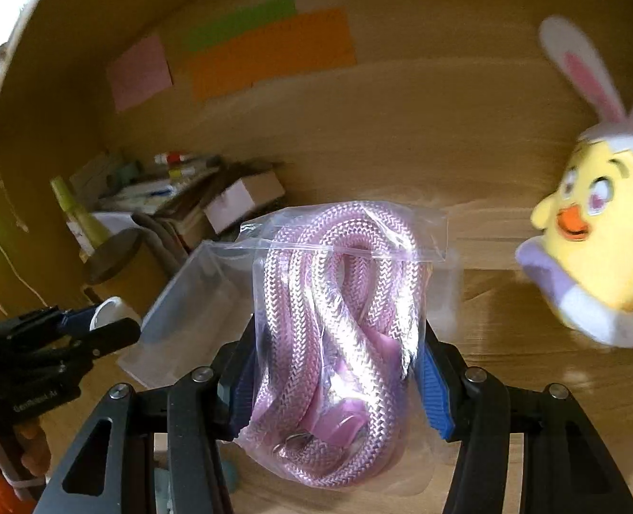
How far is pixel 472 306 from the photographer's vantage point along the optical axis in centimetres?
25.3

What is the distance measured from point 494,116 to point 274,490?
37.7 centimetres

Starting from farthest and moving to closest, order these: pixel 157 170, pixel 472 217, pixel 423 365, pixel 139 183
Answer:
1. pixel 157 170
2. pixel 139 183
3. pixel 472 217
4. pixel 423 365

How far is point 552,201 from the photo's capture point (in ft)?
0.755

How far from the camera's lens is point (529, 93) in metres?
0.189

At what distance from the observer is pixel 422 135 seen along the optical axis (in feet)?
0.862

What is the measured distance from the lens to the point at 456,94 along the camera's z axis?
0.222m

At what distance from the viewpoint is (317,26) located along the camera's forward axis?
0.219m

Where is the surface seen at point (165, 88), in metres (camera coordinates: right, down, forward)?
(-0.210, -0.223, 0.310)

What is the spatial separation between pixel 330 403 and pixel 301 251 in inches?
2.20

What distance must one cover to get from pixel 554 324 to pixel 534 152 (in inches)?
6.86

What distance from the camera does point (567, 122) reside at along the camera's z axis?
0.609ft

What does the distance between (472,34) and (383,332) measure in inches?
10.35

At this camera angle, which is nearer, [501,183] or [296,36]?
[296,36]

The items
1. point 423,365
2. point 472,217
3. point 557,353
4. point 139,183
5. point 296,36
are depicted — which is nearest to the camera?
point 423,365

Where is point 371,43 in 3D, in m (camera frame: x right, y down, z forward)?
(0.048, -0.199, 0.217)

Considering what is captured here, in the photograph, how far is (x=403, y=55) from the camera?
8.49 inches

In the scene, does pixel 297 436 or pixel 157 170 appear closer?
pixel 297 436

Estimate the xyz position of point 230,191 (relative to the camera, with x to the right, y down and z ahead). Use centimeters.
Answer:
(-9.4, -7.1, 30.4)

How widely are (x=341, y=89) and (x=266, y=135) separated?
10.6 cm

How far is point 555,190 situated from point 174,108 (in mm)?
485

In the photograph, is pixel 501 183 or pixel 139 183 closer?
pixel 501 183

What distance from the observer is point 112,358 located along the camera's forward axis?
0.304 meters
